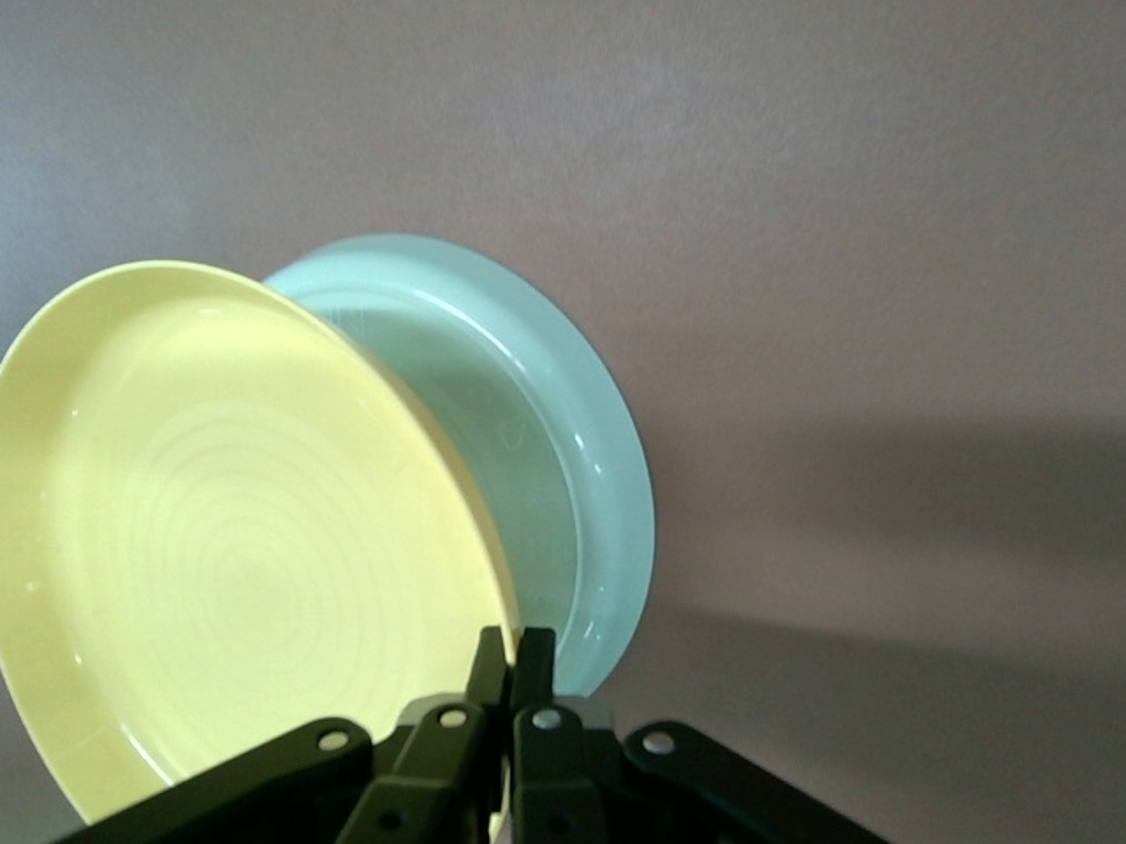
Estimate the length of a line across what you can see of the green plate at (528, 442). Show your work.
True size: about 14.7 cm
Opposite edges: (372, 236), (641, 612)
Size in pixels = sqrt((641 - 372)^2 + (612 - 236)^2) = 462 px
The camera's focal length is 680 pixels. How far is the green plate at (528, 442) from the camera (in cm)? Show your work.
Depth = focal length * true size / size in pixels = 680 * 14.7 / 462 = 21.6 cm
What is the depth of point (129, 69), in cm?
24.5
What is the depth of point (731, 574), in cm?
20.1
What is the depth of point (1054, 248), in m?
0.158
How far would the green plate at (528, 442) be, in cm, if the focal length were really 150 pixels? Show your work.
Depth = focal length * true size / size in pixels = 150 * 14.7 / 462 = 4.8 cm
